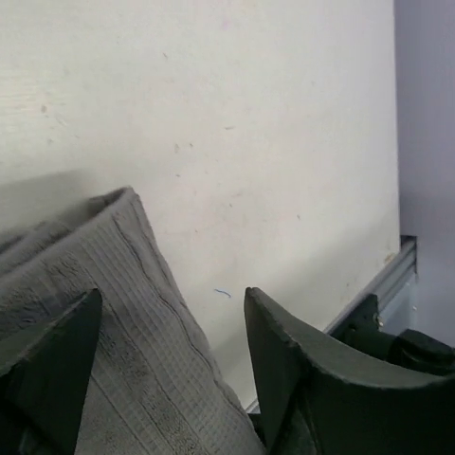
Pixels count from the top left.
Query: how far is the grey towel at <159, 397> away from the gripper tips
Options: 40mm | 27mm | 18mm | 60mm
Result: 60mm
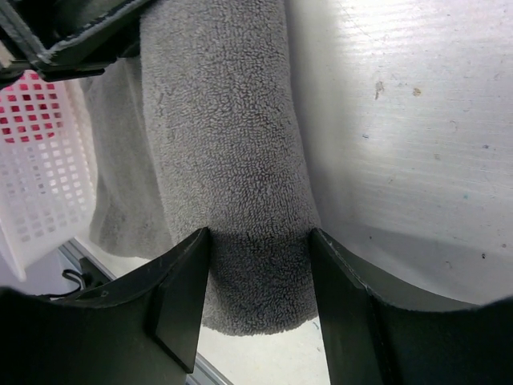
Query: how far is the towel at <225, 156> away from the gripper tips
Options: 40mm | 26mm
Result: 40mm
